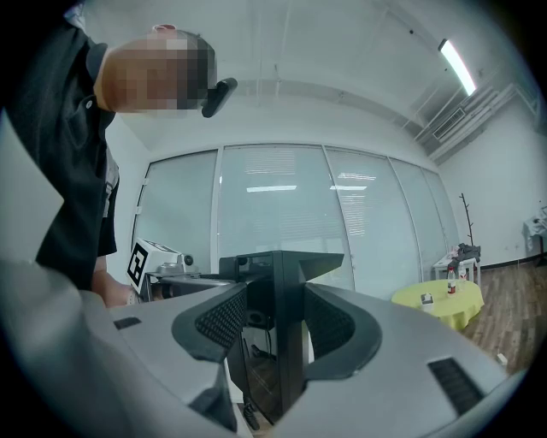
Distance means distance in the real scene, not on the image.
straight-line distance the spot at pixel (358, 124) to the spot at pixel (177, 221): 2554 millimeters
the spot at pixel (205, 233) depth from viewpoint: 937 millimeters
viewer distance to the spot at pixel (286, 227): 1000 millimeters
depth of the spot at pixel (367, 140): 1375 millimeters
farther from camera (the spot at pixel (284, 204) vs the spot at pixel (358, 124)): The spot at pixel (358, 124)
more remote of the spot at pixel (177, 221) and the spot at pixel (340, 127): The spot at pixel (340, 127)
direct distance the spot at pixel (286, 227)–the spot at pixel (367, 140): 1659 millimeters
